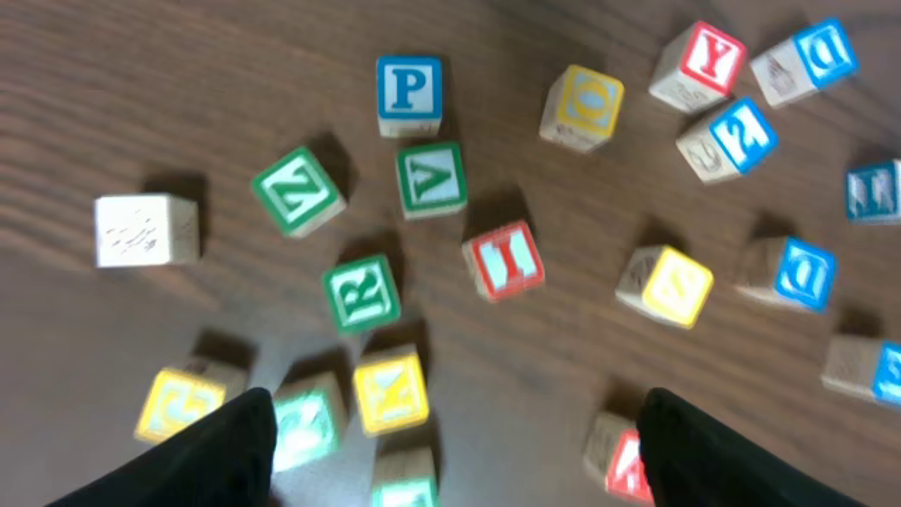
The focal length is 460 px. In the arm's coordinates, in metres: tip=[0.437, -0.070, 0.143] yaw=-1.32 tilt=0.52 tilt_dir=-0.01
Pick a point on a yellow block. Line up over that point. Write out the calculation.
Yellow block: at (680, 282)
Spot straight below the gripper: (411, 330)
Error right in the image ≈ 0.131 m
Error up in the image ≈ 0.026 m
Image right, in the arm's axes = (cos(yaw), sin(yaw)) = (cos(-1.32), sin(-1.32)) = (0.248, -0.969)
Image up, in the arm's axes = (-sin(yaw), cos(yaw)) = (0.969, 0.248)
Move = error right × image right + error up × image up = 0.131 × (0.248, -0.969) + 0.026 × (0.969, 0.248) = (0.058, -0.120) m
New position = tip + move = (0.437, -0.070) + (0.058, -0.120) = (0.495, -0.190) m
Distance to move = √(0.058² + (-0.120)²) = 0.133 m
Lined up before the move (within 0.02 m)? 0.133 ≥ 0.02, so no
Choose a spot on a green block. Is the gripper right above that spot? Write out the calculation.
Green block: at (430, 164)
Spot straight below the gripper: (411, 330)
Error right in the image ≈ 0.005 m
Error up in the image ≈ 0.080 m
Image right, in the arm's axes = (cos(yaw), sin(yaw)) = (cos(-1.32), sin(-1.32)) = (0.248, -0.969)
Image up, in the arm's axes = (-sin(yaw), cos(yaw)) = (0.969, 0.248)
Move = error right × image right + error up × image up = 0.005 × (0.248, -0.969) + 0.080 × (0.969, 0.248) = (0.079, 0.015) m
New position = tip + move = (0.437, -0.070) + (0.079, 0.015) = (0.516, -0.055) m
Distance to move = √(0.079² + 0.015²) = 0.080 m
Lined up (within 0.02 m)? 0.080 ≥ 0.02, so no
